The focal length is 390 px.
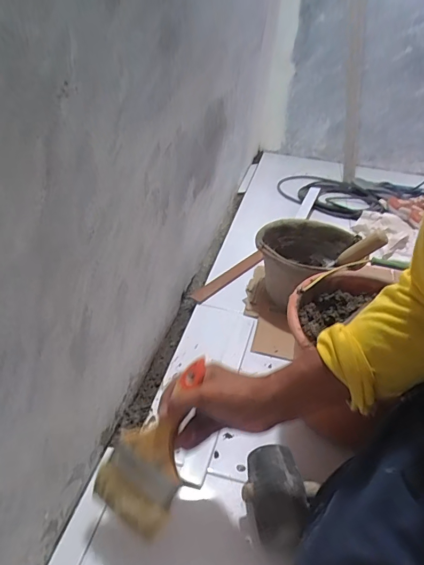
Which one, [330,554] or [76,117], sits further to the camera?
[330,554]

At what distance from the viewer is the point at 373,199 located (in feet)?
5.23

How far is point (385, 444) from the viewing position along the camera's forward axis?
16.88 inches

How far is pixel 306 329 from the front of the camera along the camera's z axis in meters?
0.57

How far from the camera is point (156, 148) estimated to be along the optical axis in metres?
0.59

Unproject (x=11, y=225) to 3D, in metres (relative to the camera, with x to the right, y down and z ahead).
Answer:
(-0.151, -0.043, 0.296)

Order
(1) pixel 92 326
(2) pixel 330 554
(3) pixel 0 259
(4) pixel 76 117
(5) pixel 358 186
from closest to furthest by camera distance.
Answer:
(3) pixel 0 259 < (4) pixel 76 117 < (2) pixel 330 554 < (1) pixel 92 326 < (5) pixel 358 186

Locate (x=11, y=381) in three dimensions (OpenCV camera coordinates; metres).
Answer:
(-0.169, 0.083, 0.330)

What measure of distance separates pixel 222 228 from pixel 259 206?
0.32 meters

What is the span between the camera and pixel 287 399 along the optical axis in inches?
17.74

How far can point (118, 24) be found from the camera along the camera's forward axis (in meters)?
0.38

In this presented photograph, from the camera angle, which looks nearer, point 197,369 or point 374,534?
point 374,534

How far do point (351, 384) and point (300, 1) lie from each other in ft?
6.13

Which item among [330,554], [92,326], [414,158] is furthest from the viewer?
[414,158]

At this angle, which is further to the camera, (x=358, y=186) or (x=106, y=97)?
(x=358, y=186)

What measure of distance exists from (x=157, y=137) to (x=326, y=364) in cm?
39.6

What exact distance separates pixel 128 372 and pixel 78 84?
439 millimetres

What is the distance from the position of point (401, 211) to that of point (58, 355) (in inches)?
54.98

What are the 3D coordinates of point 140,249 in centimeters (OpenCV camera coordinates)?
(-10.6, -4.9, 58.5)

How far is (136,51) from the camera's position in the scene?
1.483ft

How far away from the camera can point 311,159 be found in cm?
212.7

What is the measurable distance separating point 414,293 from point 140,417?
18.42 inches

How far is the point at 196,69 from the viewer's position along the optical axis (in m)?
0.73
